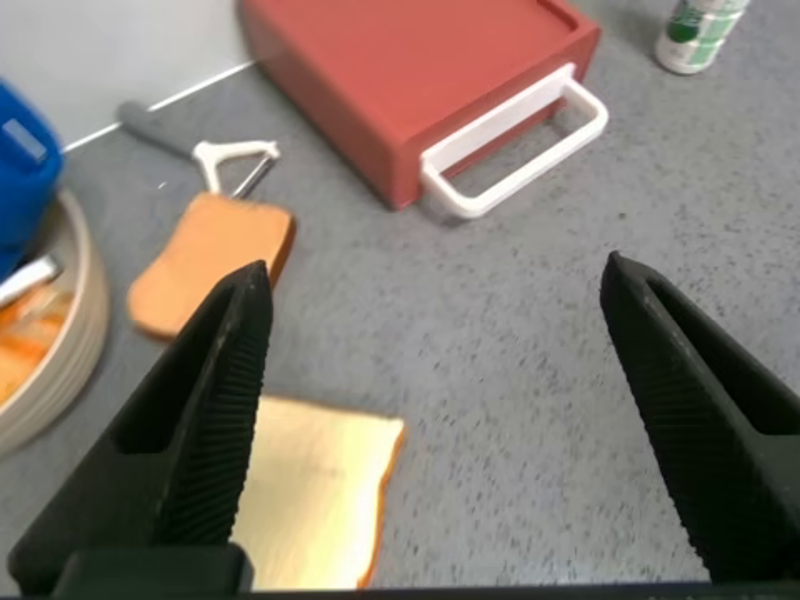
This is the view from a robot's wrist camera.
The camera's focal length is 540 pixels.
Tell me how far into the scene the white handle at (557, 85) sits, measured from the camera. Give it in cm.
Estimated at 41.5 centimeters.

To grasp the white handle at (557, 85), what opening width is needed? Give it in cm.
5.9 centimeters, roughly.

